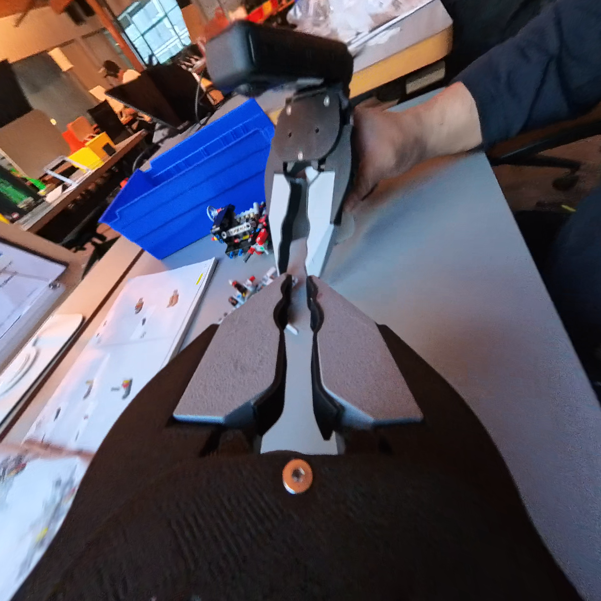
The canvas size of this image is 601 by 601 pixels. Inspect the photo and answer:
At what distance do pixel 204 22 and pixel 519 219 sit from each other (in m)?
3.828

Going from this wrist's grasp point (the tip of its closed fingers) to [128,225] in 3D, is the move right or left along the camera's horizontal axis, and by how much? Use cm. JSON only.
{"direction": "left", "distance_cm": 27.0}

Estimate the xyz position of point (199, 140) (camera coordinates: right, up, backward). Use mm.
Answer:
(-200, 317, -499)

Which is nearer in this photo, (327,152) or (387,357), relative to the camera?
(387,357)

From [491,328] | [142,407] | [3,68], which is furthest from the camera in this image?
[3,68]

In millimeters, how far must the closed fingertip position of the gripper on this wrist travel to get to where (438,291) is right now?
124

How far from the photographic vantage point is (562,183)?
985 mm

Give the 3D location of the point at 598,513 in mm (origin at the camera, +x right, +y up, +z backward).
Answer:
(132, -94, -112)

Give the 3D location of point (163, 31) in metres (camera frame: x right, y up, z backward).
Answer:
(-2.637, 5.174, -4.844)

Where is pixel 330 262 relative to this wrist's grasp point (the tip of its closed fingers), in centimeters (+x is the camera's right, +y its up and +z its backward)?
(3.3, 2.7, -12.3)

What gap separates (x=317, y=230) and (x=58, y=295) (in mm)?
412

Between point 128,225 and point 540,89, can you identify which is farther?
point 128,225

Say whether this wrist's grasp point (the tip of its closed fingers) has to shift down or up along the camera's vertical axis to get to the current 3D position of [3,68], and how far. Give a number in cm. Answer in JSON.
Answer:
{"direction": "up", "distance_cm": 107.4}

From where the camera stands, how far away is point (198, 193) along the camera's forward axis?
380mm

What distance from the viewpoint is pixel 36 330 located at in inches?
13.94

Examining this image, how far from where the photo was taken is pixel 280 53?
153 mm

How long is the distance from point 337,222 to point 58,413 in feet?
1.277

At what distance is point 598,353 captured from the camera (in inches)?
5.89

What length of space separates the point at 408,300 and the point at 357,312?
12.7 centimetres

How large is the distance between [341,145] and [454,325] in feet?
0.530

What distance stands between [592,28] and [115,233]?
3.439m

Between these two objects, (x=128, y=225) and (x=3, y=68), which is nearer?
(x=128, y=225)

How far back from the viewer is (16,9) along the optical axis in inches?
174.07

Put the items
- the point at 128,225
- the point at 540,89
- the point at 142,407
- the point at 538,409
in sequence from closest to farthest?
the point at 142,407 → the point at 538,409 → the point at 540,89 → the point at 128,225

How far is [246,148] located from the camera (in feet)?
1.130

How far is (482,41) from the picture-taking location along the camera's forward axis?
0.648 metres

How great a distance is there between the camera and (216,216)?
0.366 m
